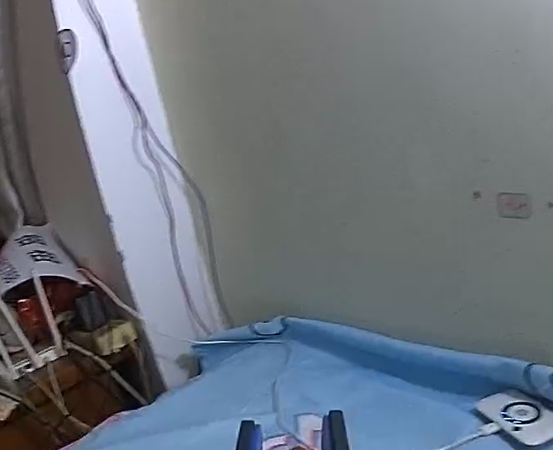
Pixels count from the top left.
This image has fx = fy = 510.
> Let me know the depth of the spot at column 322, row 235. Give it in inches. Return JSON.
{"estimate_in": 25.2}
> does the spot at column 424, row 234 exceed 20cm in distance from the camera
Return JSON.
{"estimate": true}
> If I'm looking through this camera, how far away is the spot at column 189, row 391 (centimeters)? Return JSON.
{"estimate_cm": 65.2}
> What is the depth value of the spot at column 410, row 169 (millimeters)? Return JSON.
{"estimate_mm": 512}
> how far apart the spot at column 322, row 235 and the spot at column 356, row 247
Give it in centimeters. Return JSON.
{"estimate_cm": 5.5}
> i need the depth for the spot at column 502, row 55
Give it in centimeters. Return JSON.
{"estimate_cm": 39.8}
